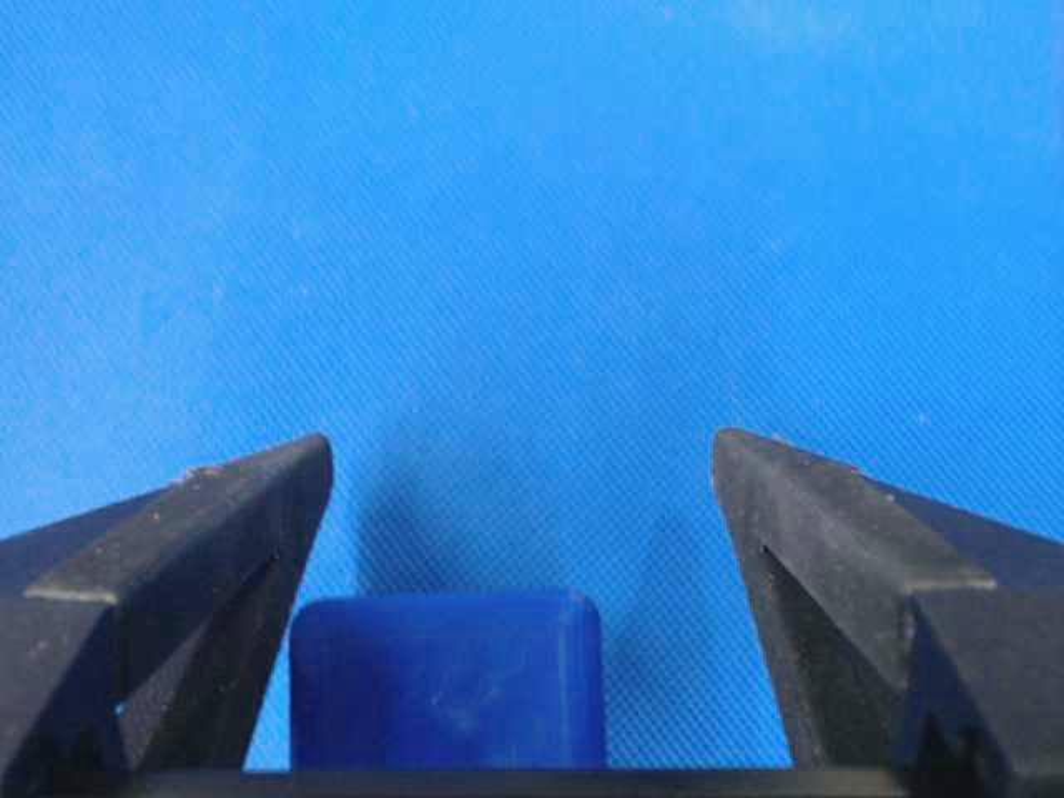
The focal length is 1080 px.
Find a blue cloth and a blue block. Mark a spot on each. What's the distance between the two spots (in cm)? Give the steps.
Blue cloth: pixel (516, 248), depth ≈ 18.4 cm
Blue block: pixel (411, 680), depth ≈ 13.1 cm
Gap in the image plane ≈ 6.2 cm
Depth gap = 18.4 - 13.1 = 5.3 cm
Distance = √(gap in the image plane² + depth gap²) = √(6.2² + 5.3²) = 8.2 cm
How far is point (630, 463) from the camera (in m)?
0.179
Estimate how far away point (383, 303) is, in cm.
18.1
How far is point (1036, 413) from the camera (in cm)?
18.4
